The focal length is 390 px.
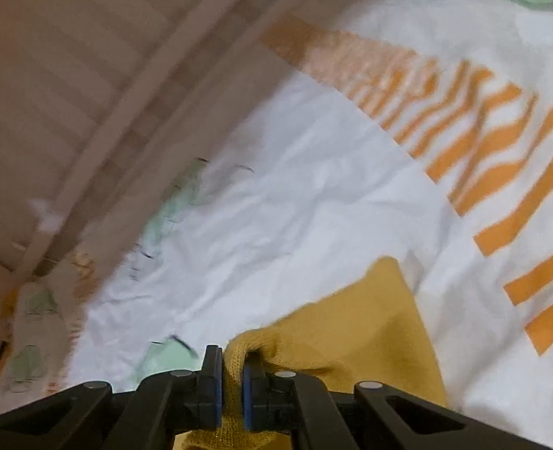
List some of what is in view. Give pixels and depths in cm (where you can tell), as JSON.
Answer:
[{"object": "bed sheet", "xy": [305, 194], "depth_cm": 36.9}, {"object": "orange-striped band", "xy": [542, 215]}]

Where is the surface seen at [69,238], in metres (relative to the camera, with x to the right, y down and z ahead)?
(-0.695, 0.033, 1.198)

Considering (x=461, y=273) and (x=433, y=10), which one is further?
(x=433, y=10)

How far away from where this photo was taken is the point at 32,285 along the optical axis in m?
1.134

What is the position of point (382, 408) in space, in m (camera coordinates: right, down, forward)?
(0.024, 0.038, 0.075)

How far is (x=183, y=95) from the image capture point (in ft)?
3.315

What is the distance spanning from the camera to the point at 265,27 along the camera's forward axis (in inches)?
34.29

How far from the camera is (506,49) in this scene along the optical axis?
0.807ft

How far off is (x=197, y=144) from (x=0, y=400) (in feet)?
2.732

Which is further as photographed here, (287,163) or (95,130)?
(95,130)

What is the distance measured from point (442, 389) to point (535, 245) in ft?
0.268

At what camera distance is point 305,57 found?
0.637 m

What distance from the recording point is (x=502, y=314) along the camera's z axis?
0.157 metres

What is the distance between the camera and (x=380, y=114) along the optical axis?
0.344 metres

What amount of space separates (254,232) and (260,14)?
0.743m

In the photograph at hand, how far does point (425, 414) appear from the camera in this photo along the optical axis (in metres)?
0.074

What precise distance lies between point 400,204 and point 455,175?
4.5 cm

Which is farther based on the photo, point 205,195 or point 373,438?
point 205,195
